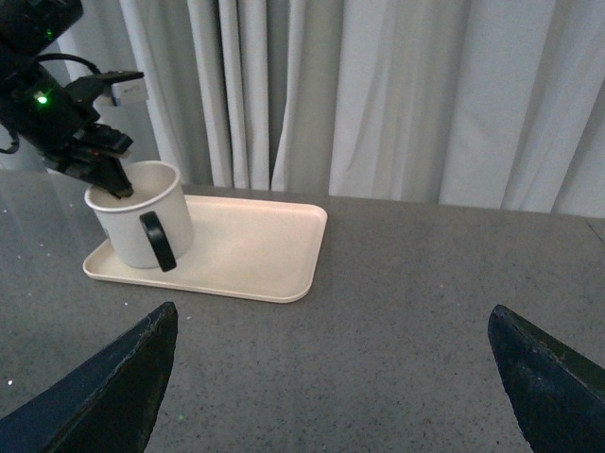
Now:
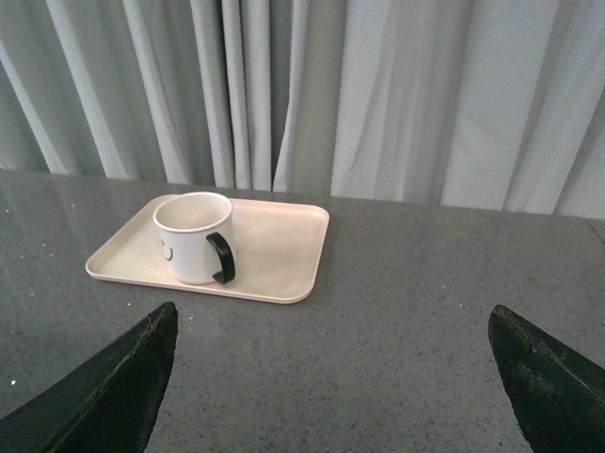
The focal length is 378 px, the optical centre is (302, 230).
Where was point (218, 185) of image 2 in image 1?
[216, 185]
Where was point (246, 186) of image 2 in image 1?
[244, 185]
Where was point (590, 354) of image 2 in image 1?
[588, 352]
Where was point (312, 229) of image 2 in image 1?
[310, 228]
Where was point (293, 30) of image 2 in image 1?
[290, 29]
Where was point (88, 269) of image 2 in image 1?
[85, 269]
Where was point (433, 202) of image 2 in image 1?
[431, 201]
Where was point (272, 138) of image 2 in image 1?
[270, 137]
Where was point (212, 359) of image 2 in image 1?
[209, 358]
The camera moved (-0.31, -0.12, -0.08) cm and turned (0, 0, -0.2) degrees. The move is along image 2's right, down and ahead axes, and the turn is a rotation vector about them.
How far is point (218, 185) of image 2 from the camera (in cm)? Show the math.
Same point in image 1: (216, 185)
Lens distortion: small
Corrected for the turn = (216, 185) rotated by (0, 0, 0.2) degrees = (216, 185)
Shift in x = 216 - 218 = -2 px, too small to triangulate
Depth: about 71.8 cm
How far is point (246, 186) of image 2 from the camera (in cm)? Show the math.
Same point in image 1: (244, 185)
Lens distortion: small
Corrected for the turn = (244, 185) rotated by (0, 0, 0.2) degrees = (244, 185)
Shift in x = 244 - 246 = -2 px, too small to triangulate
Depth: about 70.4 cm
